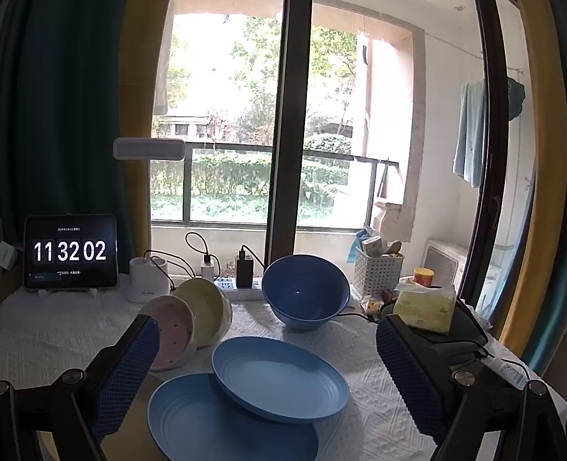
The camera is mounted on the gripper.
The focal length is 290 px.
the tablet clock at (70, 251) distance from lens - 544 mm.
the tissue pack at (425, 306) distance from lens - 492 mm.
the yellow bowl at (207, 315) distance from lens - 452 mm.
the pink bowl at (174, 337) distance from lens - 435 mm.
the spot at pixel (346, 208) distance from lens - 2441 mm.
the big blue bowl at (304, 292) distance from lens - 596 mm.
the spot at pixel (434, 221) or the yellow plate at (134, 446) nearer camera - The yellow plate at (134, 446).
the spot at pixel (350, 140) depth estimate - 2257 mm.
